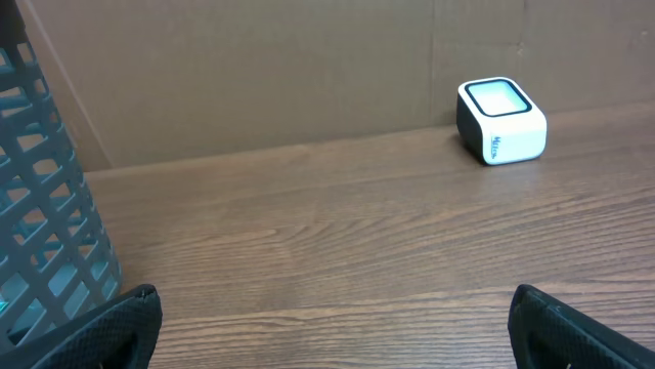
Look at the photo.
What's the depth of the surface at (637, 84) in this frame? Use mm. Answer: 578
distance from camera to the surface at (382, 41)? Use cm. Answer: 55.4
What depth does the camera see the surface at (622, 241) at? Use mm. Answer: 318
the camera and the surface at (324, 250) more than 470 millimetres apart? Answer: nope
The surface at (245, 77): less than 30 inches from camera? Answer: yep
